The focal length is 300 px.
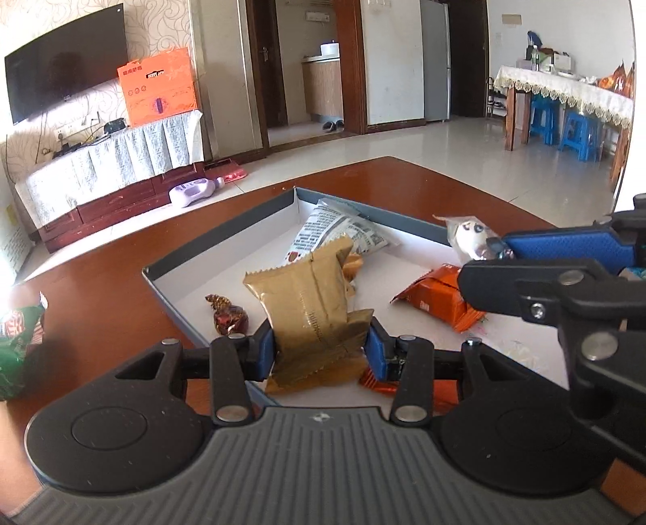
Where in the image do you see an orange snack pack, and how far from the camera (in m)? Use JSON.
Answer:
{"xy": [437, 294], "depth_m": 0.179}

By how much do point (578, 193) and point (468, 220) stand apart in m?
2.16

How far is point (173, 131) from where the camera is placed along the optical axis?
1416mm

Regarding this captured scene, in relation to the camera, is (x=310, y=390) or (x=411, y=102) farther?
(x=411, y=102)

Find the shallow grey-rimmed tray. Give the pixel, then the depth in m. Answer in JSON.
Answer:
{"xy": [226, 230], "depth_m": 0.250}

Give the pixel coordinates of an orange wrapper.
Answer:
(377, 383)

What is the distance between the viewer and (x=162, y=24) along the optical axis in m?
1.36

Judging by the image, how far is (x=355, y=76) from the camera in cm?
233.9

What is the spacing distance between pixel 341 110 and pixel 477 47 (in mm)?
2484

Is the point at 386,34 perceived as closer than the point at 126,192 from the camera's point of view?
No

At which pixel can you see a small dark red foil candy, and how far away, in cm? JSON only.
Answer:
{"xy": [227, 317], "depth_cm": 18.5}

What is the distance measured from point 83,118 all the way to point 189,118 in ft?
2.88

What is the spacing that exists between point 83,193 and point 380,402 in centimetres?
185.7

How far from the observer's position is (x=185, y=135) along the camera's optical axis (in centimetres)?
146.4

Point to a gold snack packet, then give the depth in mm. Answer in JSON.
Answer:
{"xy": [311, 306], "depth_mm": 118}

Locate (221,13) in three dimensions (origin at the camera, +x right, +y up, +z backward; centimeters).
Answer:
(-69.5, 164.2, -150.1)

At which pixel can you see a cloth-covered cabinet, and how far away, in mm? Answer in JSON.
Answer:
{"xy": [117, 161], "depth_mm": 1331}

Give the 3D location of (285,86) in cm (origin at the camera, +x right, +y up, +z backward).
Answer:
(-43.7, 197.4, -318.1)

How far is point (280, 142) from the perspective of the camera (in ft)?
8.41

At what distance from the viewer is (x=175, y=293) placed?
22.3 centimetres

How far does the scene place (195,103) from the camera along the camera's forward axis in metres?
1.42

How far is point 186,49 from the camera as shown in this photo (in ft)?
3.94

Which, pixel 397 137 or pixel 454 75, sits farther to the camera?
pixel 454 75
